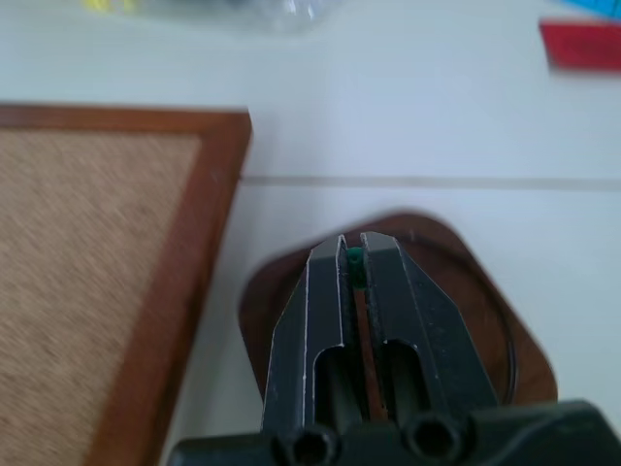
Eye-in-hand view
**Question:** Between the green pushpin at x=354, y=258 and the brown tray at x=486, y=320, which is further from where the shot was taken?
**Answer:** The brown tray

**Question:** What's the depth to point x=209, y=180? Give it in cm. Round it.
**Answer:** 16 centimetres

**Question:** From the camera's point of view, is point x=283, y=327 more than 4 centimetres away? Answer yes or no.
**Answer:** Yes

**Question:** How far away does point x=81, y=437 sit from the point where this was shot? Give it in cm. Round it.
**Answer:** 11 centimetres

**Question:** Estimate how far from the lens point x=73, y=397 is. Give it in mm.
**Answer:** 118 millimetres

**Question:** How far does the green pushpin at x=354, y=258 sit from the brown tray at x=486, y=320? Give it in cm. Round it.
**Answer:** 8 centimetres

